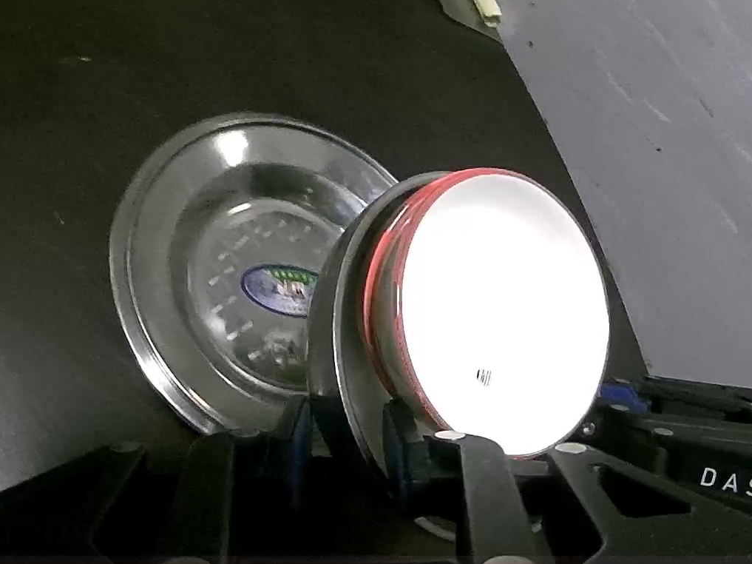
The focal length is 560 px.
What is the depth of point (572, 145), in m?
0.476
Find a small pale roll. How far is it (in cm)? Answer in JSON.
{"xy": [488, 7], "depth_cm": 50.9}
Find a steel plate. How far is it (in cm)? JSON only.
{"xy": [229, 220], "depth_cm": 24.8}
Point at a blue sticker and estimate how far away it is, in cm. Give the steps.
Pixel: (278, 287)
Opposite edges: (270, 311), (283, 264)
Size in pixels = sqrt((283 - 270)**2 + (311 - 264)**2) = 49 px
True size ~ 2.3 cm
Depth = focal length * true size / size in pixels = 560 * 2.3 / 49 = 26.3 cm
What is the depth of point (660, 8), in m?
0.380
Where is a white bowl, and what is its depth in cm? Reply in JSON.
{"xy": [488, 317], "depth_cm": 15.8}
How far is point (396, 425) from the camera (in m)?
0.128
